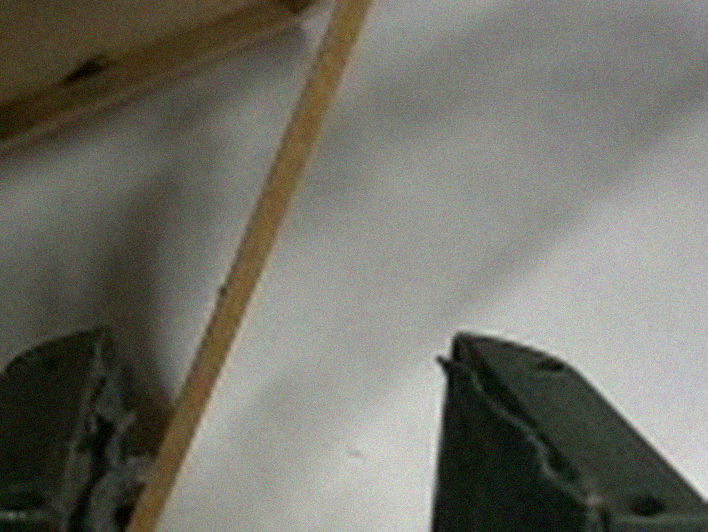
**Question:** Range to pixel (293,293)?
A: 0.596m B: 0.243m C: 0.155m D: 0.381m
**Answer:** C: 0.155m

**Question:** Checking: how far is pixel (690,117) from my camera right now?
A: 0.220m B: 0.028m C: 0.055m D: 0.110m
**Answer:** A: 0.220m

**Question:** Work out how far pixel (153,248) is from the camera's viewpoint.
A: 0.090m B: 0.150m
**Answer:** B: 0.150m

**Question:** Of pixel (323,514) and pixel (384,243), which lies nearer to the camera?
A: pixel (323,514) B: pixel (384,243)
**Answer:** A: pixel (323,514)

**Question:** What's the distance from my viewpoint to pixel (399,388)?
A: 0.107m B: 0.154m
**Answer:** B: 0.154m

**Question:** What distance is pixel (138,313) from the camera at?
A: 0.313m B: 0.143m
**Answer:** B: 0.143m

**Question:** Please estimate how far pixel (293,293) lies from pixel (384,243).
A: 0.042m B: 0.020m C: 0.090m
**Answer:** B: 0.020m

